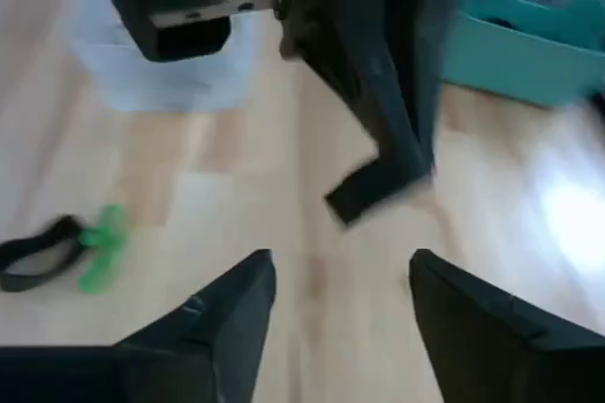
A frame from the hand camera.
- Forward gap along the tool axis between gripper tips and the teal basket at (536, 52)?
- 286 mm
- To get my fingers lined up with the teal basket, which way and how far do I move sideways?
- right by 201 mm
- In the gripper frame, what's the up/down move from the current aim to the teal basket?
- up by 66 mm
